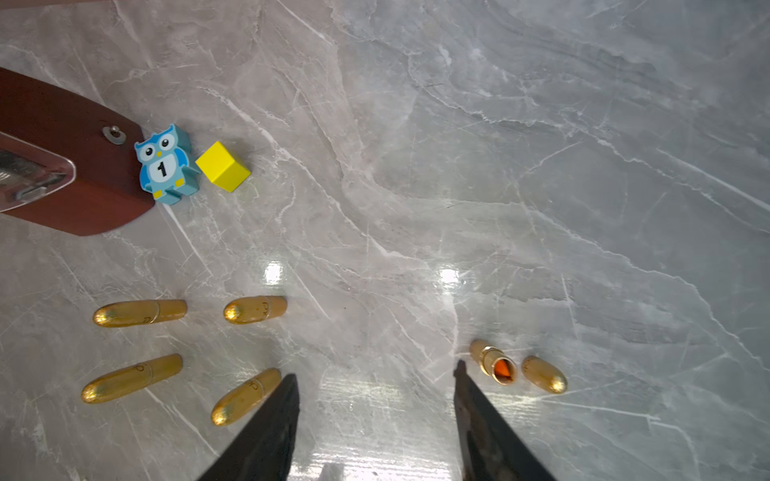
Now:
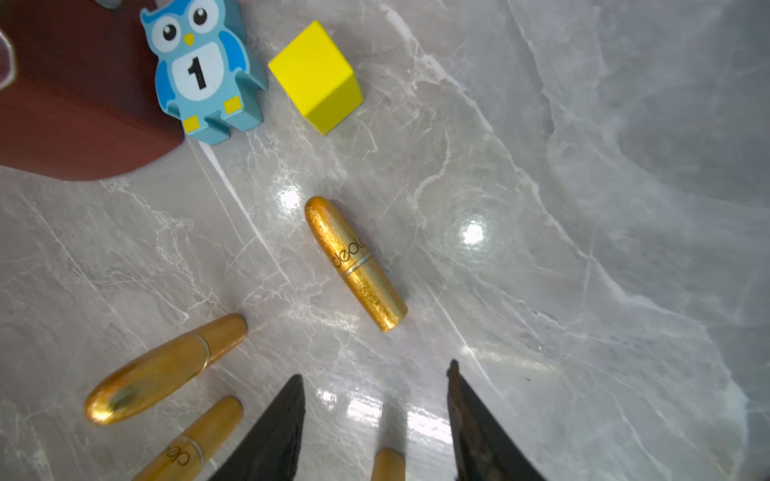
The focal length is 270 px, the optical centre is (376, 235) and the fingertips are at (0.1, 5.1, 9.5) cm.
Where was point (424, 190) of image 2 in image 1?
[284, 213]
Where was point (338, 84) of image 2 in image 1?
[226, 168]
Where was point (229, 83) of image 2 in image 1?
[178, 172]
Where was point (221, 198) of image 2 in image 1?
[174, 233]
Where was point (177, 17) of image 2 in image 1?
[153, 144]
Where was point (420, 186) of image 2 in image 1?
[281, 211]
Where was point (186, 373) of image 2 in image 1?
[144, 315]
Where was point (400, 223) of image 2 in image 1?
[272, 232]
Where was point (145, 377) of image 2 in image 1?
[122, 308]
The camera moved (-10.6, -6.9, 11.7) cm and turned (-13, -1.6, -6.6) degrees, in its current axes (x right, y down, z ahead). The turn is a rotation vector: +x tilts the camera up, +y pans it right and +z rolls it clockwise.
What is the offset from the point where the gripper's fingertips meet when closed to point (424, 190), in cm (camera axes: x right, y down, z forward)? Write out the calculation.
Match in image 1: (284, 213)
Lens distortion: small
Corrected for the turn = (284, 213) rotated by (13, 1.6, 6.6) degrees = (295, 139)
Disparity in x = 295 - 424 = -129 px
Pixels from centre = 295 - 376 = -81 px
Depth = (focal length * move right - pixels from centre * move ahead) / disparity = (270 * (-10.6) - (-81) * 11.7) / (-129) = (-2862 - (-947.7)) / (-129) = -1914.3 / (-129) = 14.8 cm
Right of the camera ~ 2.6 cm
Down from the camera ~ -2.3 cm
Offset = (right, down, depth) - fingertips = (2.6, -2.3, 14.8) - (0.1, 5.1, 9.5) = (2.5, -7.4, 5.3) cm
Between the fingers? no
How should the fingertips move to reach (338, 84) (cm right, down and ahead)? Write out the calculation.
Match in image 1: (226, 168)
Lens distortion: small
Corrected for the turn = (226, 168) rotated by (13, 1.6, 6.6) degrees = (235, 81)
Disparity in x = 235 - 338 = -103 px
Pixels from centre = 235 - 376 = -141 px
Depth = (focal length * move right - pixels from centre * move ahead) / disparity = (270 * (-10.6) - (-141) * 11.7) / (-103) = (-2862 - (-1649.7)) / (-103) = -1212.3 / (-103) = 11.8 cm
Right of the camera ~ -1.6 cm
Down from the camera ~ -6.2 cm
Offset = (right, down, depth) - fingertips = (-1.6, -6.2, 11.8) - (0.1, 5.1, 9.5) = (-1.7, -11.3, 2.3) cm
Between the fingers? no
